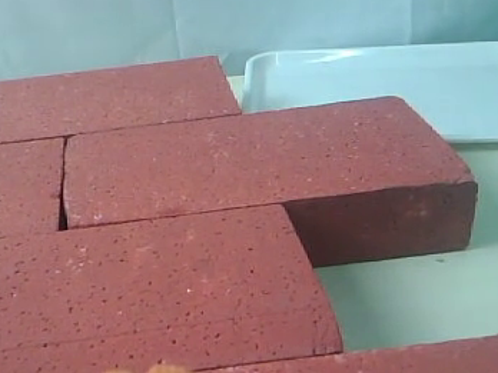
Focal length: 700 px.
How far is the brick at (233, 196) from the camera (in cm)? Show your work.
Actual size: about 23.0 cm
Opposite edges: (68, 216), (467, 168)
Size in the image = sqrt((467 - 68)^2 + (216 - 168)^2) = 402 px
Distance from the camera = focal length * actual size / size in the image = 700 * 23.0 / 402 = 40.0 cm
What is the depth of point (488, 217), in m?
0.45
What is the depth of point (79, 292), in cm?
34.5
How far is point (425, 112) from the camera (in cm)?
57.8
